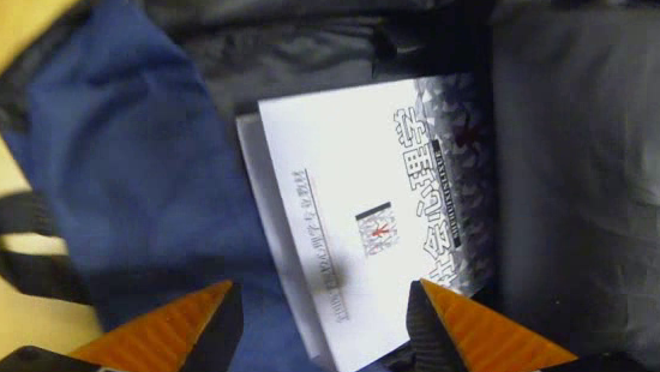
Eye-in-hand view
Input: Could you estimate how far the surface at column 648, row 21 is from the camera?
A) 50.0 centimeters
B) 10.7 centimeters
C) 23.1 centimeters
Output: B
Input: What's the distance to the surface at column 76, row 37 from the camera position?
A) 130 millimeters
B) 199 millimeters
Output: A
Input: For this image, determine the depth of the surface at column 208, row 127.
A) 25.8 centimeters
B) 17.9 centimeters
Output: B
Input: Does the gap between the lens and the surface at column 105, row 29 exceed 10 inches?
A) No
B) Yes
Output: A
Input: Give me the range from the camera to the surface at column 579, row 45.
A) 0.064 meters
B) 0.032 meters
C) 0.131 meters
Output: C
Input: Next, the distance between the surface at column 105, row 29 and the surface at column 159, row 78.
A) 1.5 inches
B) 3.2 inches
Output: A
